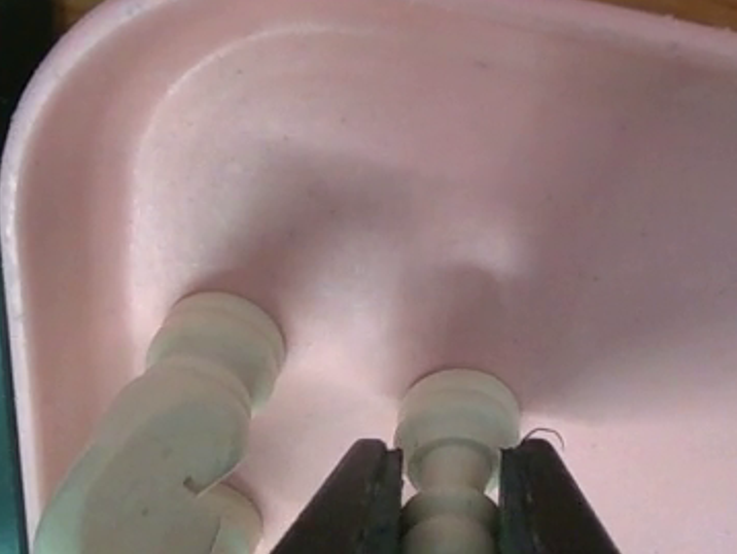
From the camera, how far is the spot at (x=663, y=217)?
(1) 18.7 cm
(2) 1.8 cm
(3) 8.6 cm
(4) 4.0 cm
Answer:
(3)
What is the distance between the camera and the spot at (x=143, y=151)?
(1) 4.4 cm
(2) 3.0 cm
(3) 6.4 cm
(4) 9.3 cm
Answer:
(4)
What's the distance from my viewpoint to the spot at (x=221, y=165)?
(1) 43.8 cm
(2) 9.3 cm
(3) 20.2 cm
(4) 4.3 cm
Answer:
(2)
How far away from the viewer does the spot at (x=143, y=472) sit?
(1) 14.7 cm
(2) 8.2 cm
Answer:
(2)
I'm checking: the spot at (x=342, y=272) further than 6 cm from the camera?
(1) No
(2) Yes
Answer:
(2)
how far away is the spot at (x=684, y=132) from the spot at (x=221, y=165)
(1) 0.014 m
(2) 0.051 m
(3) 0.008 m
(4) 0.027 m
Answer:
(2)
